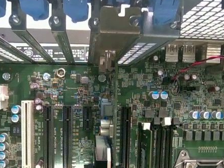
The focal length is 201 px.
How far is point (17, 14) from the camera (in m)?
0.097
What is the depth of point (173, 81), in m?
0.204
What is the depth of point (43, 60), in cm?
19.3
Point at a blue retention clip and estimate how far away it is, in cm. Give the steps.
Location: (75, 2)
Edge pixels: (63, 3), (87, 3)
Span in pixels = 87 - 63 = 24 px
Physical span ≈ 1.0 cm
Depth = focal length * physical span / span in pixels = 201 * 1.0 / 24 = 8.4 cm
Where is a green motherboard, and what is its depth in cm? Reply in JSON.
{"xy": [60, 82], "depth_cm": 20.7}
